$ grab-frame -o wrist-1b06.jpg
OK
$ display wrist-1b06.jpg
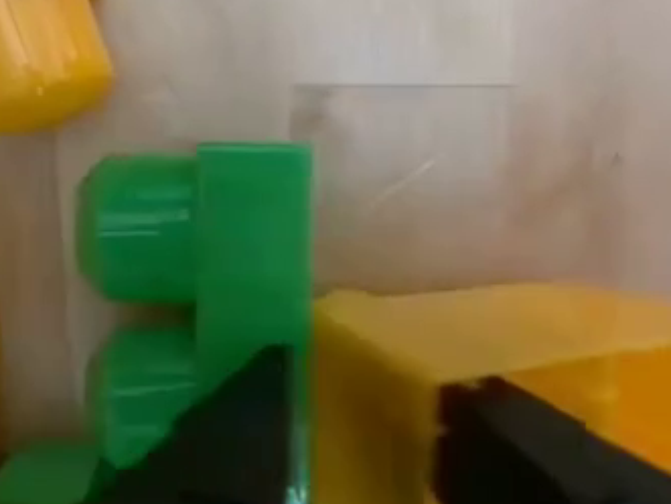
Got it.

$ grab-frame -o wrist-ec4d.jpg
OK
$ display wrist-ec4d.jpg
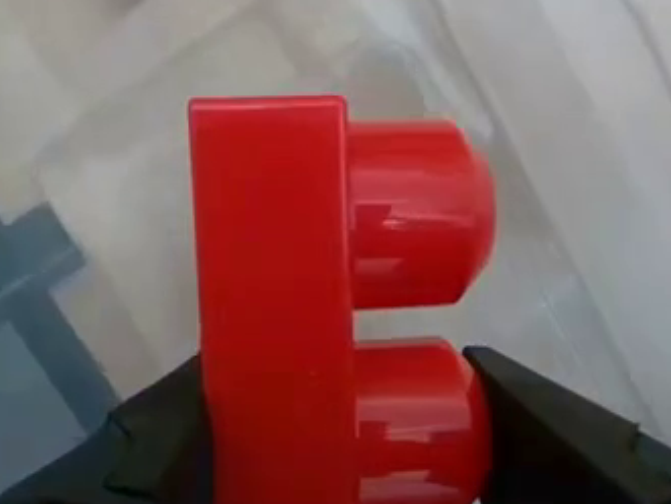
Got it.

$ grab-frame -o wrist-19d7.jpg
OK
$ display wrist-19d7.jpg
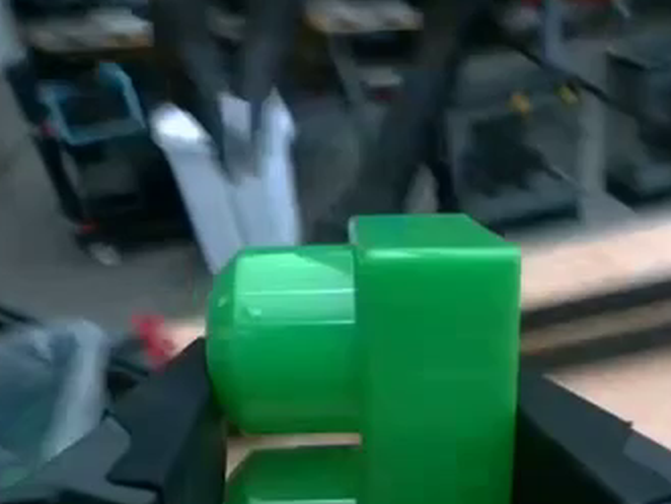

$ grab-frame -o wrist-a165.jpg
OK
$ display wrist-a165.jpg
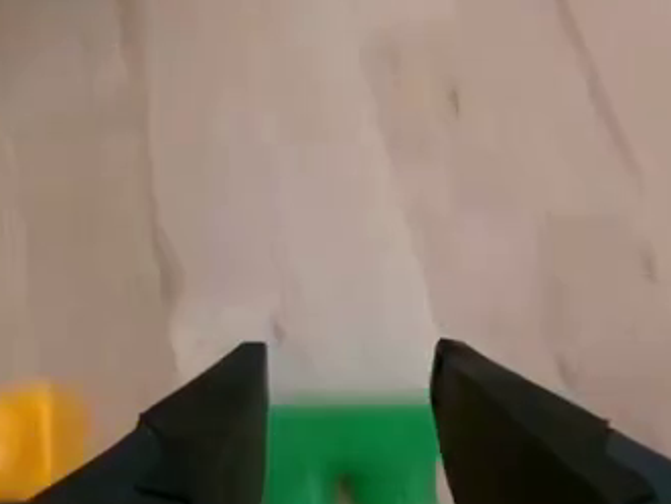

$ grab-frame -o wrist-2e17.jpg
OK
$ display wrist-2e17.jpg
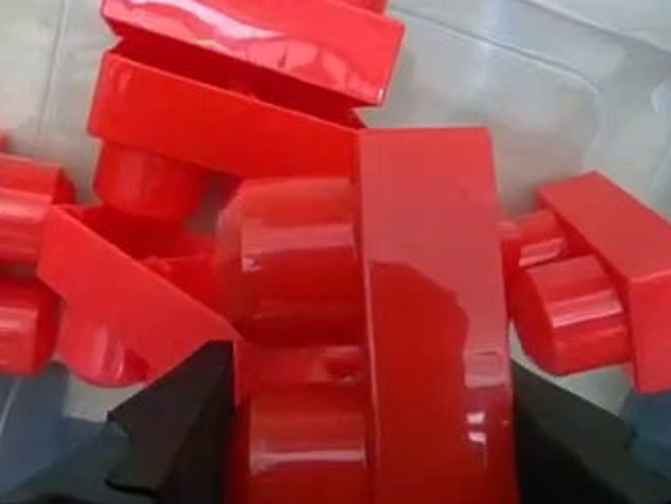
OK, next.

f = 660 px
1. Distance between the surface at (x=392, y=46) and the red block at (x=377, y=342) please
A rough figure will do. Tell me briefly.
approx 9 centimetres
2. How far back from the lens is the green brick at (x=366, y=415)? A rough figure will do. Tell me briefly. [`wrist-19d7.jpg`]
It's 8 centimetres away.
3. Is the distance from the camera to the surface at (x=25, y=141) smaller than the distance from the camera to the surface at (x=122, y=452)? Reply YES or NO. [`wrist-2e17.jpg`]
NO
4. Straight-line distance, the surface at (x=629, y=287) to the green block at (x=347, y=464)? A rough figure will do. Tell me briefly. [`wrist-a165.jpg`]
It comes to 13 centimetres.
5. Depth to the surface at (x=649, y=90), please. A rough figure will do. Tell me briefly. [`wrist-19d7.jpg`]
The depth is 225 centimetres.
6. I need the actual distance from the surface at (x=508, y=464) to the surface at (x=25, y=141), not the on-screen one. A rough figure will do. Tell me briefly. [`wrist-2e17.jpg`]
About 15 centimetres, straight-line.
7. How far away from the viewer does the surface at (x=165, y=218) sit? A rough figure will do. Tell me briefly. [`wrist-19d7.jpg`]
Roughly 251 centimetres from the viewpoint.
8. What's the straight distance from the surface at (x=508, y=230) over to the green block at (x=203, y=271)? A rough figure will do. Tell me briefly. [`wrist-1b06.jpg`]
They're about 8 centimetres apart.
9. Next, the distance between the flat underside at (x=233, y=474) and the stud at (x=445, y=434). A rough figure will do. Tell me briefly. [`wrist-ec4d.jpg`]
My estimate is 3 centimetres.
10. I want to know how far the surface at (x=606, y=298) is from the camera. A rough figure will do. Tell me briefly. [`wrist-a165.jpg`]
It's 25 centimetres away.
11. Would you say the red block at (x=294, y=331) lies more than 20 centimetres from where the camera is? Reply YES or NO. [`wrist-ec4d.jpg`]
NO
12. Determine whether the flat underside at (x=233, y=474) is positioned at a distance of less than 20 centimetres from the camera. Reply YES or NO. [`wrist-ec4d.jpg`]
YES
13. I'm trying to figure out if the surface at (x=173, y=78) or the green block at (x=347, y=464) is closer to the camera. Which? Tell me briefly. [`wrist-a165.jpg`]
The green block at (x=347, y=464), it seems.
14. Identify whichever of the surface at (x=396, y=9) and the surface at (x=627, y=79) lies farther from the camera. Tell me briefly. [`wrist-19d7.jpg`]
The surface at (x=627, y=79) lies farther out.
